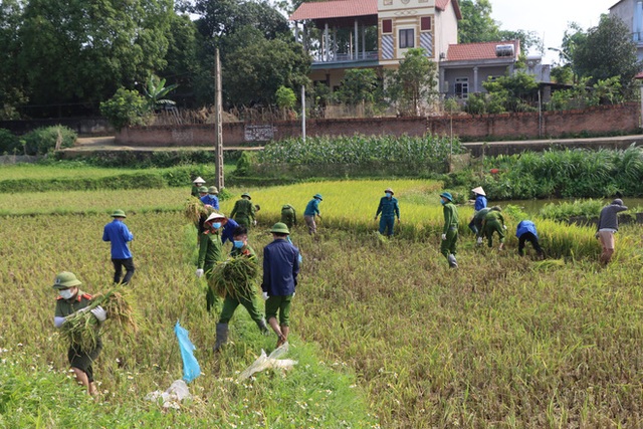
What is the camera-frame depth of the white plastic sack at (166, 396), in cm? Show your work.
Edge pixels: (147, 400), (185, 382)
Real span across the line of sight ≈ 36.4 cm
Span in the image = sqrt((185 - 147)^2 + (400 - 382)^2) = 42 px
Focal length ≈ 660 px
Distance = focal length * real span / span in the image = 660 * 36.4 / 42 = 572.0 cm
